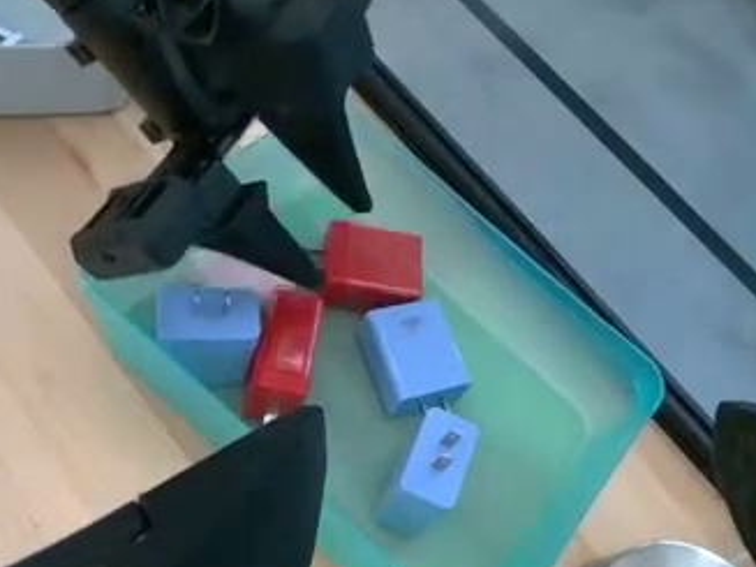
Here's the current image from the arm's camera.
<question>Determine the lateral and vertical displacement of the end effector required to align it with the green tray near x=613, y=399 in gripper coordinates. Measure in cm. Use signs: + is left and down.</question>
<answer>-7.9, 14.8</answer>
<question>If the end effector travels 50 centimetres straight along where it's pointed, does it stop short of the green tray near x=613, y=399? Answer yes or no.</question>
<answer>No</answer>
